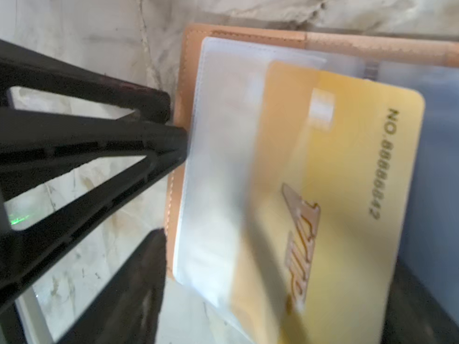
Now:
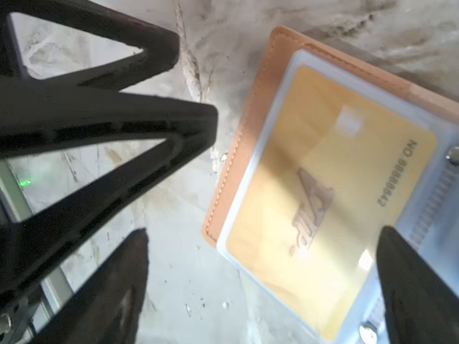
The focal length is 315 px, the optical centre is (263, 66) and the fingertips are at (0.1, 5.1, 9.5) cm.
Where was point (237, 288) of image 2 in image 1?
[205, 330]
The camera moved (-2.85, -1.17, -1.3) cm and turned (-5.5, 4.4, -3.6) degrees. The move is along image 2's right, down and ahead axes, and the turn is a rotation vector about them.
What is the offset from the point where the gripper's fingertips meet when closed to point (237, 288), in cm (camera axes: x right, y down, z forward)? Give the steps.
Match in image 1: (205, 330)
Lens distortion: small
Without the rotation = (205, 330) rotated by (5.5, -4.4, 3.6) degrees = (170, 282)
Parallax in x = 170 - 237 = -67 px
Pixels from centre = 170 - 263 = -93 px
Depth = (focal length * move right - pixels from centre * move ahead) / parallax = (315 * (-2.85) - (-93) * (-1.3)) / (-67) = (-897.75 - 120.9) / (-67) = -1018.65 / (-67) = 15.2 cm
Right of the camera: about -1.2 cm
Down from the camera: about 10.0 cm
From the fingertips = (right, down, depth) - fingertips = (-1.2, 10.0, 15.2) - (0.1, 5.1, 9.5) = (-1.3, 4.9, 5.7) cm
Between the fingers? no
